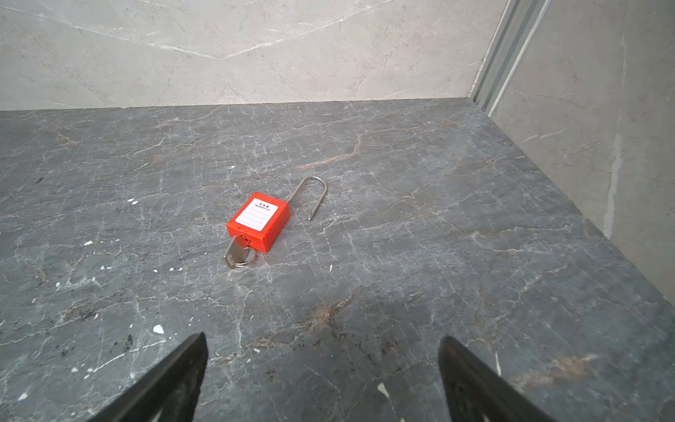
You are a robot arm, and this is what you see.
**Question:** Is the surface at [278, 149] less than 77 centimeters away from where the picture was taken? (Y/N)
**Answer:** Y

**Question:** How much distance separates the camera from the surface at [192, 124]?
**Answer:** Maybe 35.8 centimeters.

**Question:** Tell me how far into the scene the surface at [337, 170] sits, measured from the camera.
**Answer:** Looks like 28.9 centimeters.

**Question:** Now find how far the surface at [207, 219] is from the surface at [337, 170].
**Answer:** That's roughly 15.2 centimeters.

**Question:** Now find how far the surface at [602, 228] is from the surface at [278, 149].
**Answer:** Approximately 39.3 centimeters.

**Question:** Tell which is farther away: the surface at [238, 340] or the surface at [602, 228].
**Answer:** The surface at [602, 228] is the more distant one.

